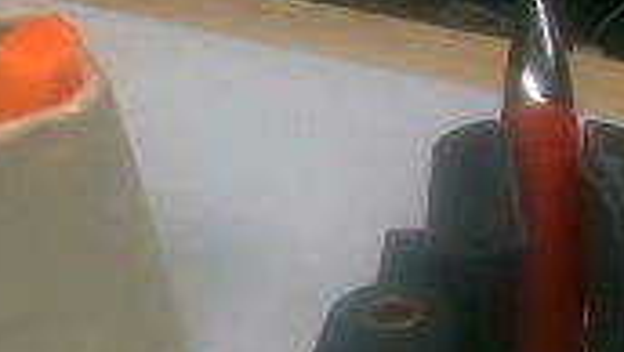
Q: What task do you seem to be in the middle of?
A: Handling a pen, perhaps to put it in a cup
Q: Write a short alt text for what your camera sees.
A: Gripper with a red pen near a beige container
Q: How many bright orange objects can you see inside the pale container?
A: One
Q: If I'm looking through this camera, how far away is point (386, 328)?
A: 69 mm.
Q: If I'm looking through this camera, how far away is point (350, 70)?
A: 440 mm.
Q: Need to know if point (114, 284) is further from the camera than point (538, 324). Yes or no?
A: Yes.
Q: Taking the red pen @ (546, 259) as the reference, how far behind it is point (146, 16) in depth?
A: 471 mm.
